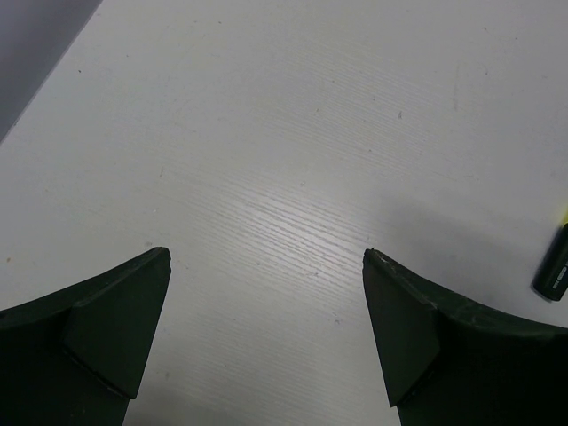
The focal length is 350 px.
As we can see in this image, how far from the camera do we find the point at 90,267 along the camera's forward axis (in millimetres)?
282

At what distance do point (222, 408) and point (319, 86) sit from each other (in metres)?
0.302

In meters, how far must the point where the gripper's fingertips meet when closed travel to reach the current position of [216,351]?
0.161

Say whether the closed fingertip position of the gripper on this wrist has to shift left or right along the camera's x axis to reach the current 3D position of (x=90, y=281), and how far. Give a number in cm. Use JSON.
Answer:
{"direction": "left", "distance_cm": 5.1}

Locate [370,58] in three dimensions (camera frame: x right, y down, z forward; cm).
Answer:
(9.8, -16.6, 36.2)

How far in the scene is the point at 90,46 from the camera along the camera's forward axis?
0.334 m

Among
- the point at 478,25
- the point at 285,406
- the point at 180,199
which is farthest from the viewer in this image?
the point at 478,25

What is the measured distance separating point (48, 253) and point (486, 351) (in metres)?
0.315

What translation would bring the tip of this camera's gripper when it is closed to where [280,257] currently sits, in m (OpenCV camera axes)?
(0.008, 0.019, 0.150)

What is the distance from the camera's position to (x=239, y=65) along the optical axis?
0.345 m

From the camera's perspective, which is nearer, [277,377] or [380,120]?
[277,377]

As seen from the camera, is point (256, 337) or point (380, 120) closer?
point (256, 337)

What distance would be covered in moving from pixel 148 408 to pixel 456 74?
42.7 centimetres

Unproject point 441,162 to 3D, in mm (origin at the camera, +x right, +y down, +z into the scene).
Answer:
(161, -52, 339)

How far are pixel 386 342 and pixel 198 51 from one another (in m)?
0.328

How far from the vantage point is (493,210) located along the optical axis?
33.2 cm

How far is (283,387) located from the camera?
0.899ft

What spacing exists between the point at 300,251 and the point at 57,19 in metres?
0.323

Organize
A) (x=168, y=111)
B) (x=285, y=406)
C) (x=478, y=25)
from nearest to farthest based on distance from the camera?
(x=285, y=406)
(x=168, y=111)
(x=478, y=25)

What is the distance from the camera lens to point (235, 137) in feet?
1.064

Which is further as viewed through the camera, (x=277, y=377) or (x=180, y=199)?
(x=180, y=199)

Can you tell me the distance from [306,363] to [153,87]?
28.4cm

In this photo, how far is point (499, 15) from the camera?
39.6cm

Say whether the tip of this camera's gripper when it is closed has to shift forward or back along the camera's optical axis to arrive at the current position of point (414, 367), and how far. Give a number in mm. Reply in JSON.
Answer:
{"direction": "back", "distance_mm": 56}

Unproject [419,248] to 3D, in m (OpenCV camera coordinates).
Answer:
(0.128, 0.029, 0.314)

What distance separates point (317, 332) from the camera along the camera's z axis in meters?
0.287

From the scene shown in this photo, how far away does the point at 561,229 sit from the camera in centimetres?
33.4
